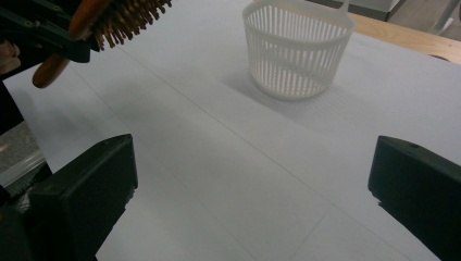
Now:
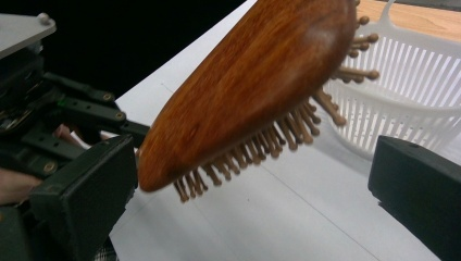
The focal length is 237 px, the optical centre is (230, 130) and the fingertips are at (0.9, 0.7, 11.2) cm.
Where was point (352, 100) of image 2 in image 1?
[266, 43]
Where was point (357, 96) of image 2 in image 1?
[268, 38]
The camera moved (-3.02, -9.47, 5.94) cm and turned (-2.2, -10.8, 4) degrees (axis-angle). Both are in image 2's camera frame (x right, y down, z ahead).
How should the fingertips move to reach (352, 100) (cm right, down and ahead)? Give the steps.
Same point in image 1: (266, 43)
Lens distortion: small
Corrected for the turn = (266, 43) rotated by (2.2, 10.8, -4) degrees = (308, 24)
Disparity in y = 24 − 100 = -76 px
Pixels from centre = 24 − 130 = -106 px
Depth = (focal length × move down − pixels from centre × move ahead) ÷ disparity = (237 × (-9.47) − (-106) × 5.94) ÷ (-76) = (-2244.39 − (-629.64)) ÷ (-76) = -1614.75 ÷ (-76) = 21.2 cm
Right of the camera = (x − centre x) × depth ÷ focal length = (352 − 230) × 21.2 ÷ 237 = 10.9 cm
Down from the camera = (y − centre y) × depth ÷ focal length = (100 − 130) × 21.2 ÷ 237 = -2.7 cm
From the fingertips = (right, down, depth) − fingertips = (10.9, -2.7, 21.2) − (0.9, 0.7, 11.2) = (10.0, -3.4, 10.0) cm
Between the fingers? no
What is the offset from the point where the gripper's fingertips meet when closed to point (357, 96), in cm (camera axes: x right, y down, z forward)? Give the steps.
Same point in image 1: (268, 38)
Lens distortion: small
Corrected for the turn = (268, 38) rotated by (2.2, 10.8, -4) degrees = (309, 18)
Disparity in y = 18 − 96 = -78 px
Pixels from centre = 18 − 130 = -112 px
Depth = (focal length × move down − pixels from centre × move ahead) ÷ disparity = (237 × (-9.47) − (-112) × 5.94) ÷ (-78) = (-2244.39 − (-665.28)) ÷ (-78) = -1579.11 ÷ (-78) = 20.2 cm
Right of the camera = (x − centre x) × depth ÷ focal length = (357 − 230) × 20.2 ÷ 237 = 10.8 cm
Down from the camera = (y − centre y) × depth ÷ focal length = (96 − 130) × 20.2 ÷ 237 = -2.9 cm
From the fingertips = (right, down, depth) − fingertips = (10.8, -2.9, 20.2) − (0.9, 0.7, 11.2) = (9.9, -3.6, 9.0) cm
Between the fingers? no
